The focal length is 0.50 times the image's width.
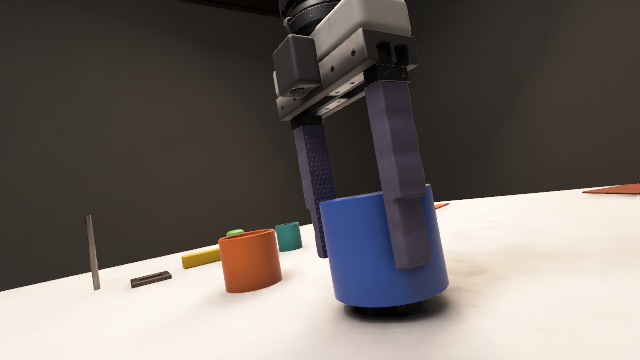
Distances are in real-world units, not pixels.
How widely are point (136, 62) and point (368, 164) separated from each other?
219.4 cm

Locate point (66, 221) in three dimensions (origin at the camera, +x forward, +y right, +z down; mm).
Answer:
(2028, -1579, 258)

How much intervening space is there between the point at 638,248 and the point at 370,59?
303mm

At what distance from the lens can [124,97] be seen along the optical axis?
2.285m

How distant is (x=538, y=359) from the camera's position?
154 mm

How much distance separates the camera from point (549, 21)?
2006 millimetres

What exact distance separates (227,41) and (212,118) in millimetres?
697

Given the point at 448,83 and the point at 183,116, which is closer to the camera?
the point at 183,116

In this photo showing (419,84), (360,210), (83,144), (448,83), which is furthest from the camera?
(419,84)

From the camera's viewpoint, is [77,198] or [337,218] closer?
[337,218]

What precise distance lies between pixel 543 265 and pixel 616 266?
4.9 centimetres

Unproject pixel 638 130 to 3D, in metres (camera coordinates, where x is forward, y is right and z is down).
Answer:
(1.725, 1.688, -0.262)

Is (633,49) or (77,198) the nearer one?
(633,49)

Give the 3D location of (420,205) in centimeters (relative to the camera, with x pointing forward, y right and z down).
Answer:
(21.3, 6.6, 1.7)

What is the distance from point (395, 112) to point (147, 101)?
2567 mm

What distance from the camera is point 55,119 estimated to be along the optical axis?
6.783ft

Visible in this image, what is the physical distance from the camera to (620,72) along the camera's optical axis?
69.23 inches

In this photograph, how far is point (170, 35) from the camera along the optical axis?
2.503m

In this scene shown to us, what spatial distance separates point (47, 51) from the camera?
2.093 meters

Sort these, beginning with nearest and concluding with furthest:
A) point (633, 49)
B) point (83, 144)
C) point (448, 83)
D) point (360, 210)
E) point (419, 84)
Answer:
1. point (360, 210)
2. point (633, 49)
3. point (83, 144)
4. point (448, 83)
5. point (419, 84)

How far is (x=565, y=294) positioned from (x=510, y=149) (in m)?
2.396

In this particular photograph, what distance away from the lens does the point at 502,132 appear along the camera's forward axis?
7.620 feet

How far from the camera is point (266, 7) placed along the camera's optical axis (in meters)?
2.836
